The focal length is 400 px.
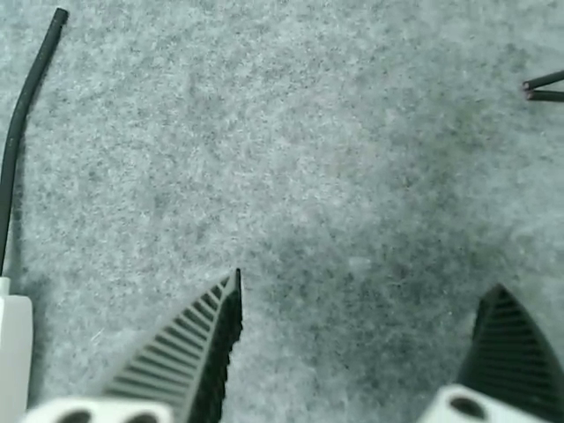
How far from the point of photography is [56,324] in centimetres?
16.3

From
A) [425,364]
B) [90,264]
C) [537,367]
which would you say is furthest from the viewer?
[90,264]

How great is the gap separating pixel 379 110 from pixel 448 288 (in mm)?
77

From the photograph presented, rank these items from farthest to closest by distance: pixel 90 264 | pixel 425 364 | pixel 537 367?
1. pixel 90 264
2. pixel 425 364
3. pixel 537 367

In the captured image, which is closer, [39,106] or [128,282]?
[128,282]

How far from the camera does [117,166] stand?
17.4 cm

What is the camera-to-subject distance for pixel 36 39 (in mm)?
194

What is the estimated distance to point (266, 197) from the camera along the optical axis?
6.47 inches

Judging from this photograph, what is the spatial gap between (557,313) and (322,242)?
0.088 m

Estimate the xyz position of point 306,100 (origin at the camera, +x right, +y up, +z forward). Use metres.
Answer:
(0.011, 0.048, 0.171)

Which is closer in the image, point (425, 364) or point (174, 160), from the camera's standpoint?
point (425, 364)

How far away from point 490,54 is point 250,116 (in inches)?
4.12

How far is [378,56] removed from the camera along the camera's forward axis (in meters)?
0.172

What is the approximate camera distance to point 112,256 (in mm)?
166

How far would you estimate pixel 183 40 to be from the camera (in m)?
0.184

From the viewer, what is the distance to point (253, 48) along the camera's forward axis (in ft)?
0.588

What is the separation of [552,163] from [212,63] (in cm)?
14.7

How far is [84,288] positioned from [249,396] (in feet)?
0.264

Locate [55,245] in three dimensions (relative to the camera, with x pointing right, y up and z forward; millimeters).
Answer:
(-96, -14, 170)

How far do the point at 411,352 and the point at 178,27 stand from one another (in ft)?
0.563

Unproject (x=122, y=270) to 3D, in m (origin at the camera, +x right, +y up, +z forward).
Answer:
(-0.065, -0.024, 0.165)

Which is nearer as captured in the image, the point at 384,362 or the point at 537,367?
the point at 537,367

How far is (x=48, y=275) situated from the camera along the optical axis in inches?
6.60
